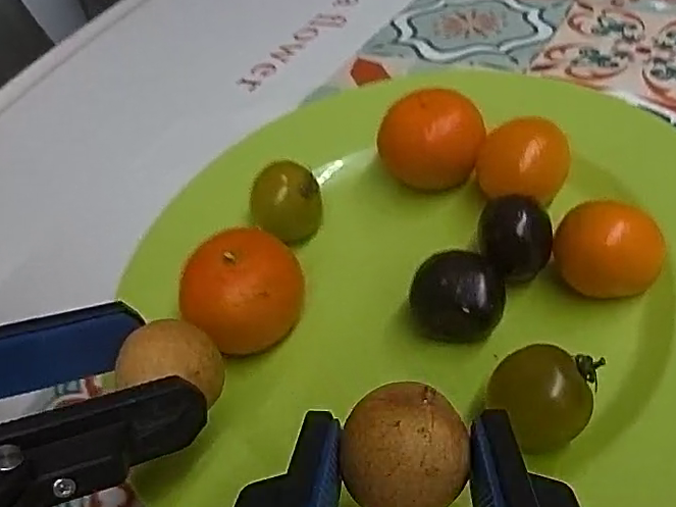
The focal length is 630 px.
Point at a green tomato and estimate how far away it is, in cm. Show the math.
Location: (539, 399)
Opposite edges: (487, 382), (591, 414)
Span in pixels = sqrt((591 - 487)^2 + (414 - 382)^2) = 109 px
Physical span: about 2.8 cm
Distance = focal length * physical span / span in pixels = 630 * 2.8 / 109 = 16.2 cm
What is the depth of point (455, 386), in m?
0.181
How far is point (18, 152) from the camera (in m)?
0.344
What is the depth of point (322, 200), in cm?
22.9
